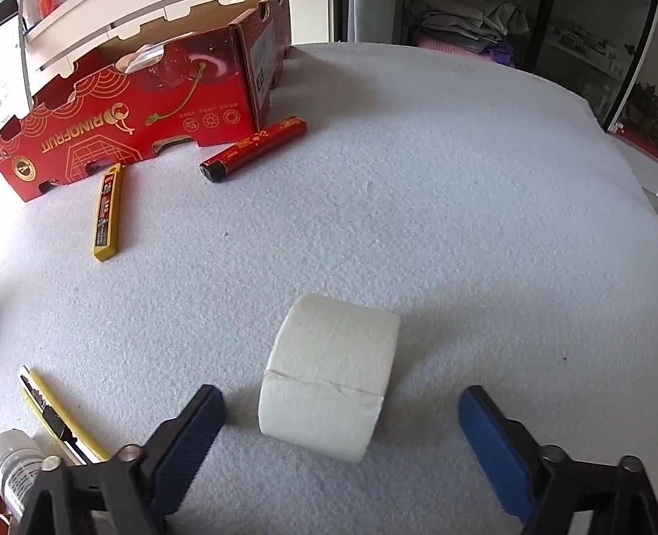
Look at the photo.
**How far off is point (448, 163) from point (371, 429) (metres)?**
0.174 metres

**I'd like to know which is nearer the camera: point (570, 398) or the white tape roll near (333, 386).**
The white tape roll near (333, 386)

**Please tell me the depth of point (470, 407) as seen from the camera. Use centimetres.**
9.4 centimetres

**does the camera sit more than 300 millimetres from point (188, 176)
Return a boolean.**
False

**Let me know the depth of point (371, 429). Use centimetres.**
6.9 centimetres

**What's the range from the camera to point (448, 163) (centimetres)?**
18.7 centimetres

